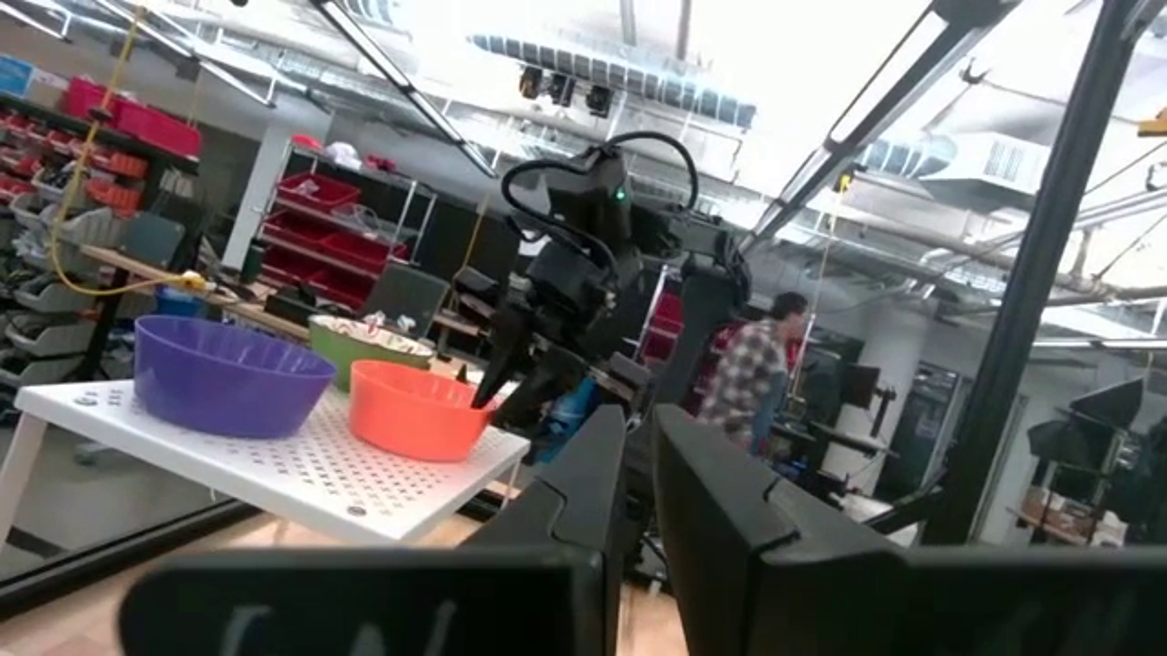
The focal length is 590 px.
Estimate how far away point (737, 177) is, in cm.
432.5
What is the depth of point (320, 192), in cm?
447.0
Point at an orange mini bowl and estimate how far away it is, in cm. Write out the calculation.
Position in the image: (414, 418)
Edges: (351, 395), (482, 433)
Span in pixels = sqrt((482 - 351)^2 + (433 - 395)^2) = 136 px
Physical span: about 10.1 cm
Depth = focal length * physical span / span in pixels = 590 * 10.1 / 136 = 43.8 cm
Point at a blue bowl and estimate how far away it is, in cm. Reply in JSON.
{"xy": [232, 383], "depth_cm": 33.8}
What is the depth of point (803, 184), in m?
3.97
